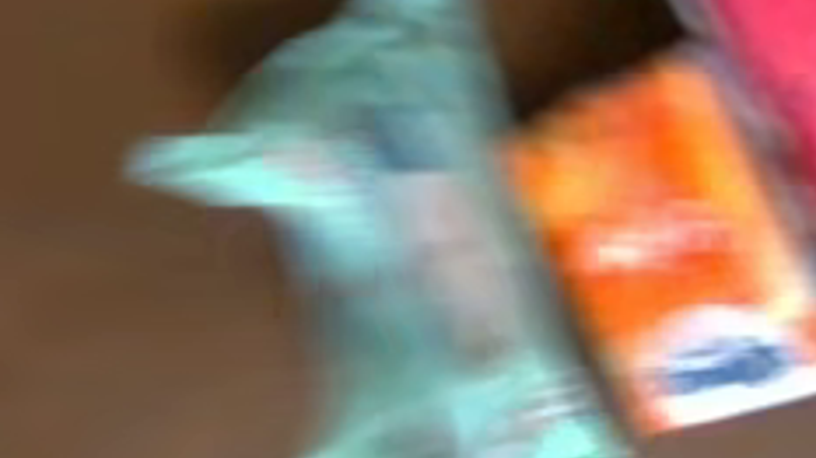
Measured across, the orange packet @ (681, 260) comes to 4.9 cm.
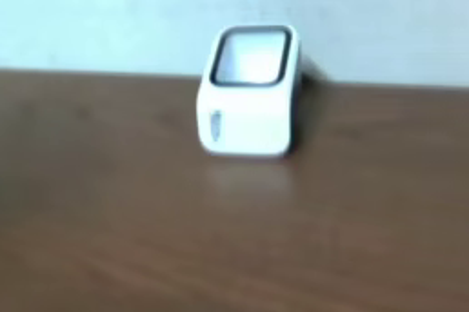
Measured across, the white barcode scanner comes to 8.7 cm.
